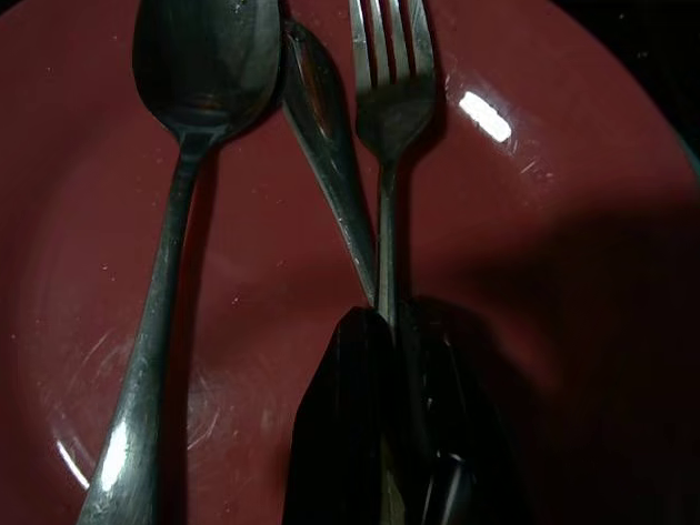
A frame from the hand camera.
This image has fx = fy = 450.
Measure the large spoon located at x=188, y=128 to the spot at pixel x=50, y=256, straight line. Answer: 4.8cm or so.
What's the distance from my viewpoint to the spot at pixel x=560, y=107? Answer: 11.4cm.
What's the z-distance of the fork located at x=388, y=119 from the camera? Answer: Looks like 11.2cm.
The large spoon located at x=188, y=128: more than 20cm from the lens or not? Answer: No
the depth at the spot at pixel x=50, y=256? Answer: Maybe 11.5cm.
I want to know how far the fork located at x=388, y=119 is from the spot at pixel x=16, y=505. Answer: Best guess: 12.2cm.
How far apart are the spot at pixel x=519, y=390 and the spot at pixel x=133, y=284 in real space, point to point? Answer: My estimate is 10.0cm.
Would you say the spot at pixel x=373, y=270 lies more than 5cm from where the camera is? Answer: Yes
